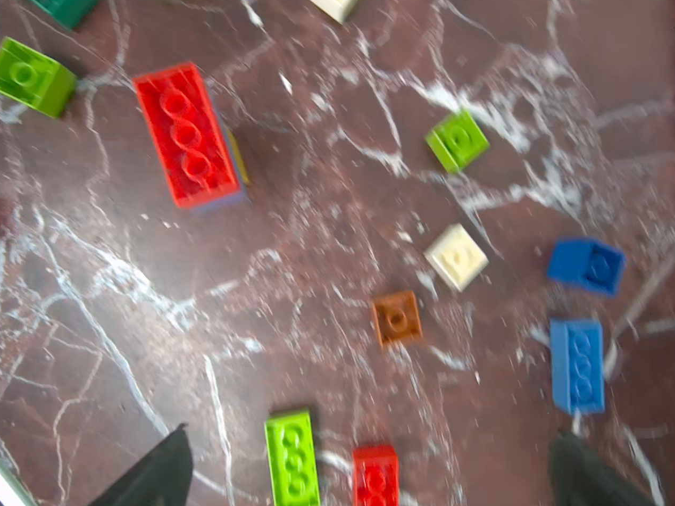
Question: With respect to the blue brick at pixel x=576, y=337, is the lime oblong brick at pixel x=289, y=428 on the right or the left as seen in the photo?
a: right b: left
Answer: b

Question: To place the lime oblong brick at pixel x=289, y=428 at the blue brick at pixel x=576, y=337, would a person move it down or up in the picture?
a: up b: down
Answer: a

